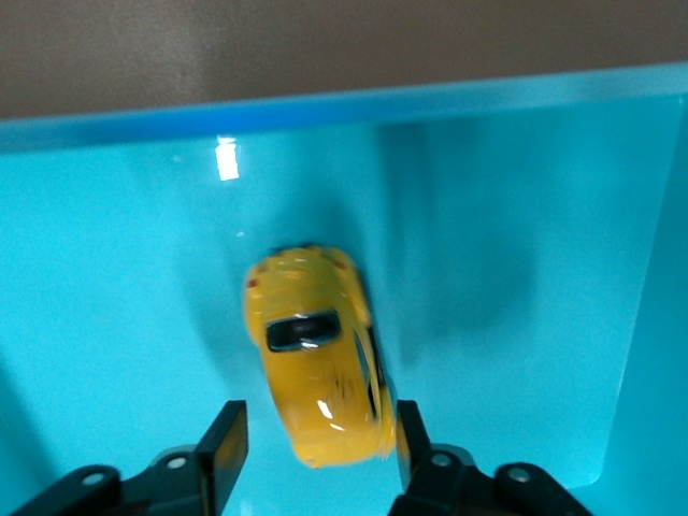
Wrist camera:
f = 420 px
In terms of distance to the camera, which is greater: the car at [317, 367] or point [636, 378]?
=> Farther: point [636, 378]
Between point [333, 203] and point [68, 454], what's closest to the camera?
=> It's point [333, 203].
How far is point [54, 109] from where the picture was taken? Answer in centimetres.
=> Close to 14.3 centimeters.
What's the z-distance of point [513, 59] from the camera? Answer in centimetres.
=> Looks like 14.9 centimeters.
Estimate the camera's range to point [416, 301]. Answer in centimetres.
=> Depth: 18.6 centimeters.
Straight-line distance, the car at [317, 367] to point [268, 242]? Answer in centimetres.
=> Roughly 5.3 centimeters in a straight line.
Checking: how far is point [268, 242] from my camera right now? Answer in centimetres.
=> The depth is 16.7 centimeters.
